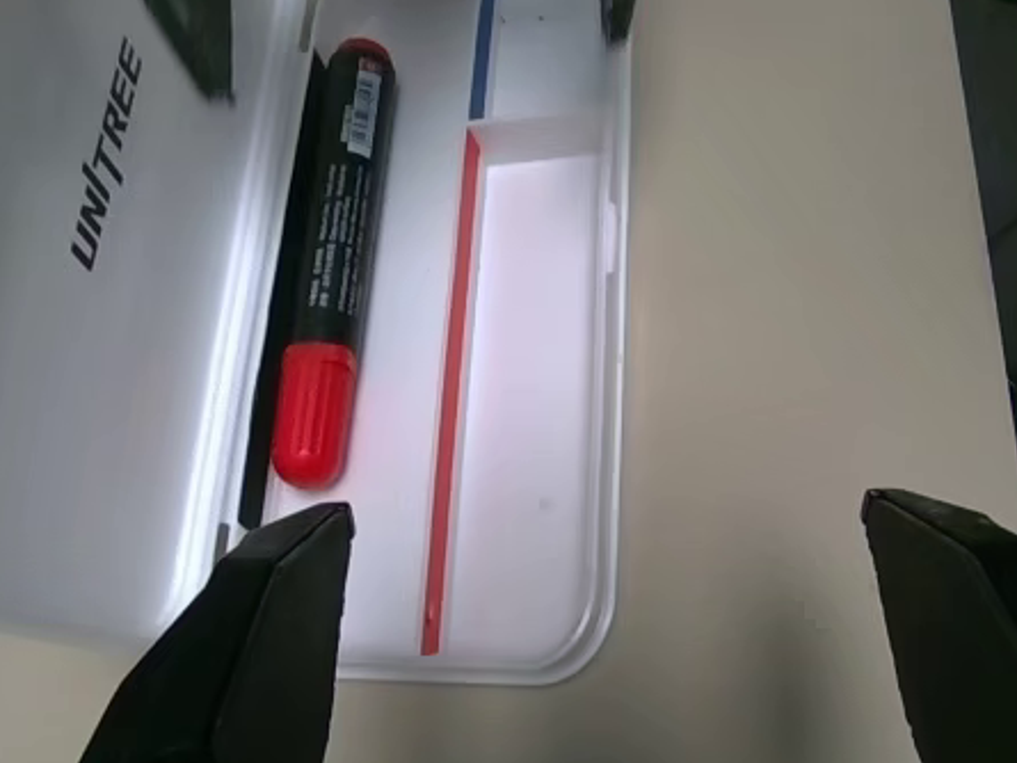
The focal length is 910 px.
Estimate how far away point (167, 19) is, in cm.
20.3
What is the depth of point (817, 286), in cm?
20.8
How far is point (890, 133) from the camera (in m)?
0.22
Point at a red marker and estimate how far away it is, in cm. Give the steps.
Pixel: (318, 366)
Edge pixels: (303, 259), (371, 269)
Span in pixels = sqrt((371 - 303)^2 + (269 - 259)^2) = 69 px
Physical span ≈ 1.6 cm
Distance = focal length * physical span / span in pixels = 910 * 1.6 / 69 = 21.1 cm
